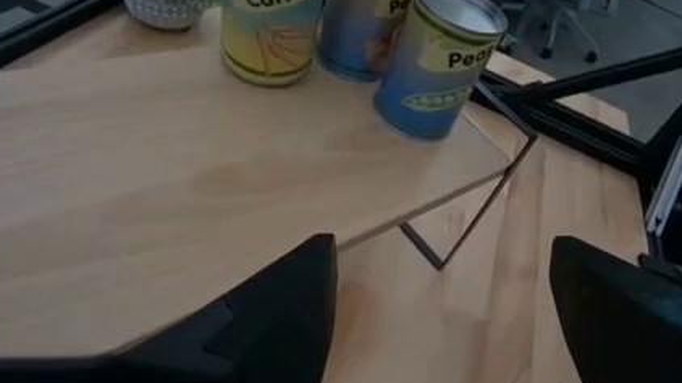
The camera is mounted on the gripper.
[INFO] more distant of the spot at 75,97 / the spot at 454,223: spot at 454,223
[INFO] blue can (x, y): 369,7
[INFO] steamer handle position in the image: no steamer handle in view
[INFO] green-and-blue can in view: Y
